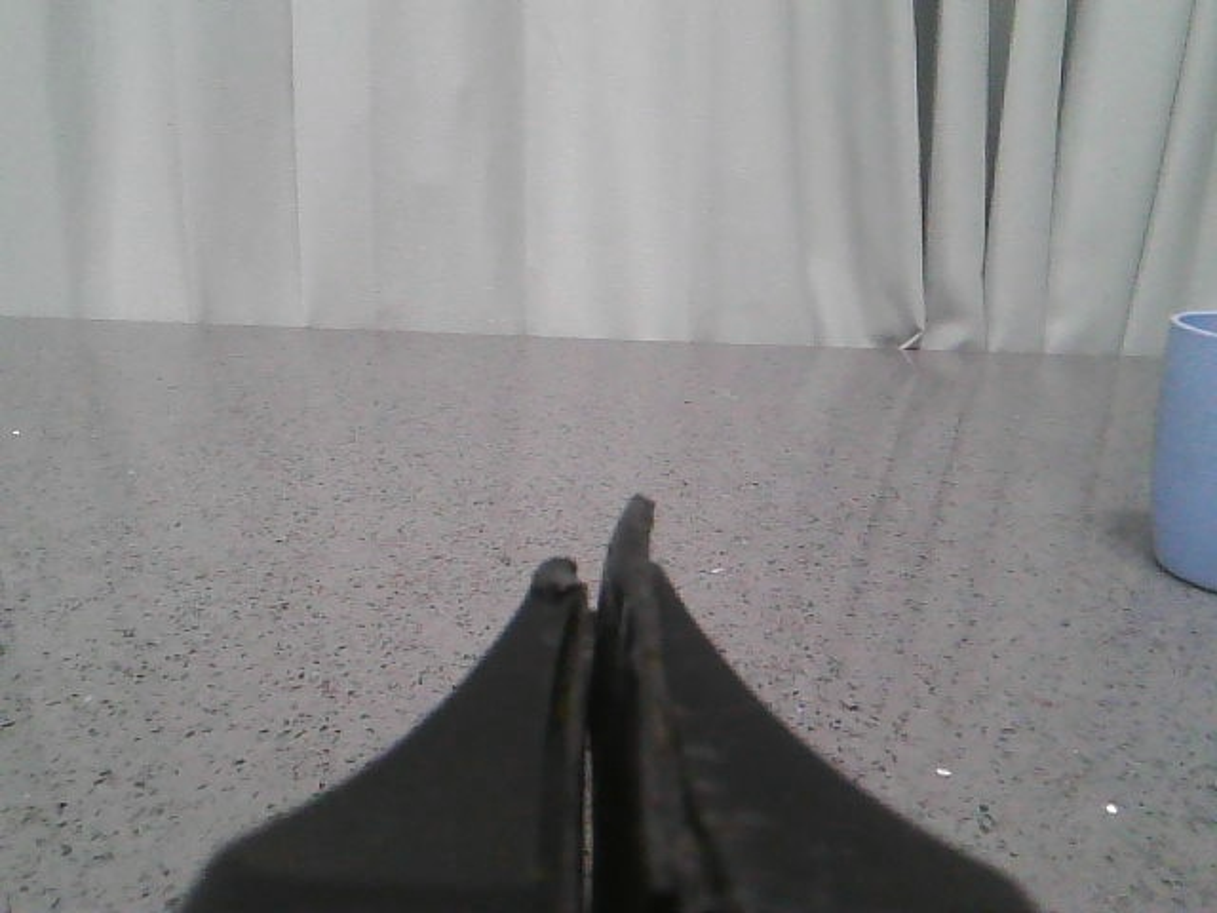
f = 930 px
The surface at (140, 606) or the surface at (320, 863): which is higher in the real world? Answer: The surface at (320, 863)
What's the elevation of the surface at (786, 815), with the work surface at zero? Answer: 13 cm
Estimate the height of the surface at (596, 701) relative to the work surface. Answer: 11 cm
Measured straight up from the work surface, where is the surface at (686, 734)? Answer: 12 cm
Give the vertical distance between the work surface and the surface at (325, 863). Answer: 13 cm
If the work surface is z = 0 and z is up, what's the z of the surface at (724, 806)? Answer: 13 cm
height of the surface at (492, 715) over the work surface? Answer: 12 cm
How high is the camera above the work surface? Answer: 17 cm
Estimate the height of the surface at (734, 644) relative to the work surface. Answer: 0 cm
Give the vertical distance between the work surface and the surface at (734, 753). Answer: 12 cm
